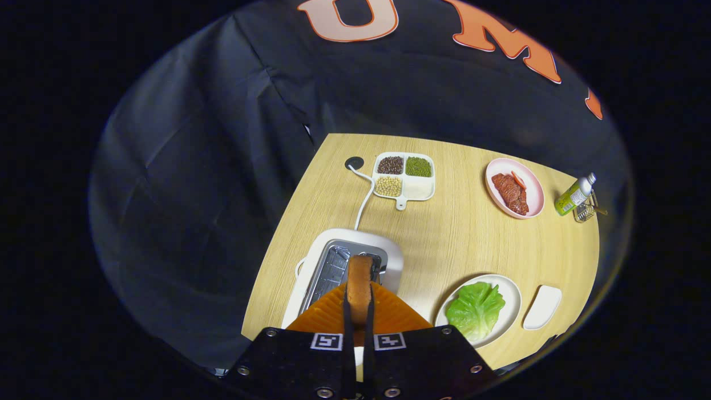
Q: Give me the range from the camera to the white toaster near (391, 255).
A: Its depth is about 0.211 meters.
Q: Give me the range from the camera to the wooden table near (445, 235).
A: Its depth is about 0.369 meters.
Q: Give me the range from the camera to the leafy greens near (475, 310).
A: Its depth is about 0.236 meters.
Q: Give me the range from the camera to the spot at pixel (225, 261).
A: Its depth is about 0.601 meters.
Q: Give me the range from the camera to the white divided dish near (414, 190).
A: Its depth is about 0.433 meters.
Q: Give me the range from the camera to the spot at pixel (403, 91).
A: Its depth is about 0.537 meters.
